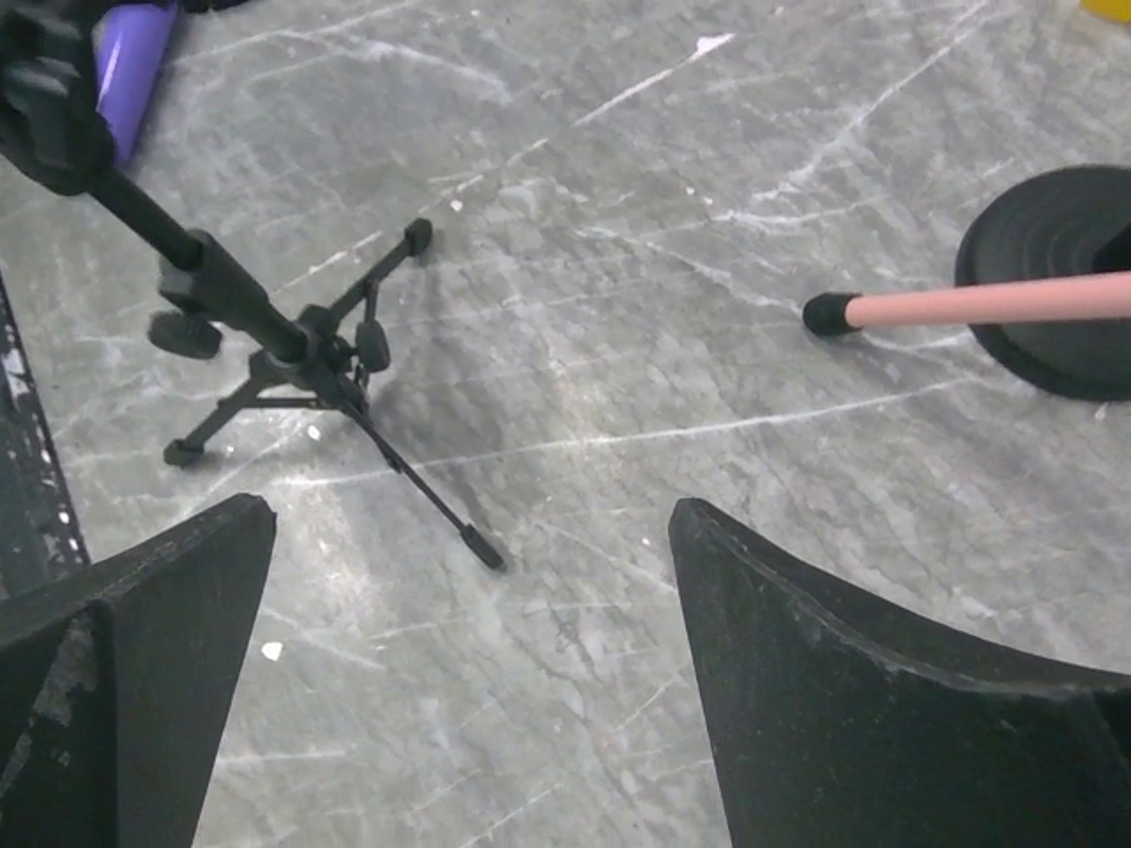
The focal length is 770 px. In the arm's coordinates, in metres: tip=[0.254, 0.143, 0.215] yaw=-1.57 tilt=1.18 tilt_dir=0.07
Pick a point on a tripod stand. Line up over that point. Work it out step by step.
Tripod stand: pixel (9, 62)
Where the gripper would land: (564, 600)
Offset right in the picture ~ -0.089 m
Offset up in the picture ~ 0.089 m
Picture right, in the arm's axes = (cos(yaw), sin(yaw)) = (cos(-1.57), sin(-1.57)) = (0.001, -1.000)
Picture up, in the arm's axes = (-sin(yaw), cos(yaw)) = (1.000, 0.001)
Move = offset right * picture right + offset up * picture up = -0.089 * (0.001, -1.000) + 0.089 * (1.000, 0.001) = (0.089, 0.089) m
New position = tip + move = (0.254, 0.143) + (0.089, 0.089) = (0.343, 0.232) m
Distance to move = sqrt(0.089**2 + 0.089**2) = 0.126 m
Lined up already (within 0.02 m)? 0.126 >= 0.02, so no
